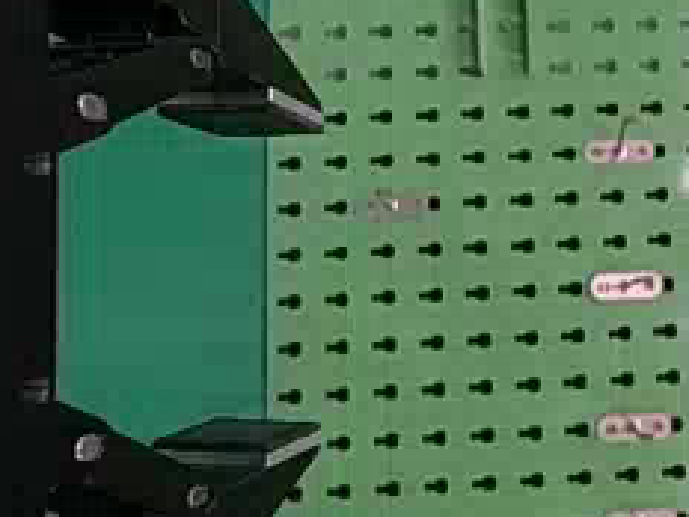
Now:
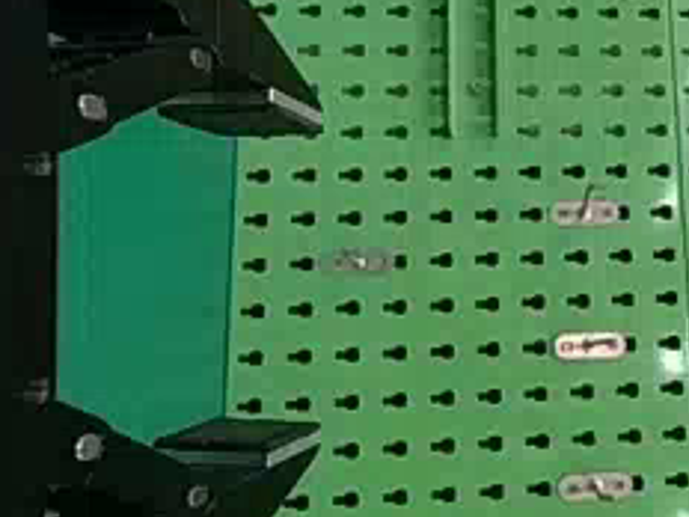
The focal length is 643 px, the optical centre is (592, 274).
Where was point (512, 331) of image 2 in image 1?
[547, 272]
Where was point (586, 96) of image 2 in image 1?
[619, 30]
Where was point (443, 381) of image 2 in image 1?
[479, 323]
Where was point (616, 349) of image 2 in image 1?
[653, 289]
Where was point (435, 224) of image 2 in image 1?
[467, 165]
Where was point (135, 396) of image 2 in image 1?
[179, 339]
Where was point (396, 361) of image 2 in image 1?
[431, 303]
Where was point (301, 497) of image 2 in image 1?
[342, 438]
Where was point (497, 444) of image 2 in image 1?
[534, 385]
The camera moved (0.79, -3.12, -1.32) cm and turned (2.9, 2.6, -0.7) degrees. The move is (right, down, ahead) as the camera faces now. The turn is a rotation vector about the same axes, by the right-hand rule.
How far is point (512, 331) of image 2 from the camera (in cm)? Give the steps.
Same point in image 1: (547, 272)
Lens distortion: small
With the camera's turn undone = (547, 272) rotated by (-2.9, -2.6, 0.7) degrees = (517, 304)
Shift in y = 304 - 331 = -27 px
Pixels from centre = 304 - 274 = 30 px
Depth = (focal length × move down - pixels from centre × move ahead) / shift = (643 × (-3.12) - 30 × (-1.32)) / (-27) = (-2006.16 - (-39.6)) / (-27) = -1966.56 / (-27) = 72.8 cm
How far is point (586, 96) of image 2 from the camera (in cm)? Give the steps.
Same point in image 1: (619, 30)
Lens distortion: small
With the camera's turn undone = (619, 30) rotated by (-2.9, -2.6, 0.7) degrees = (592, 67)
Shift in y = 67 - 96 = -29 px
Pixels from centre = 67 - 274 = -207 px
Depth = (focal length × move down - pixels from centre × move ahead) / shift = (643 × (-3.12) - (-207) × (-1.32)) / (-29) = (-2006.16 - 273.24) / (-29) = -2279.4 / (-29) = 78.6 cm
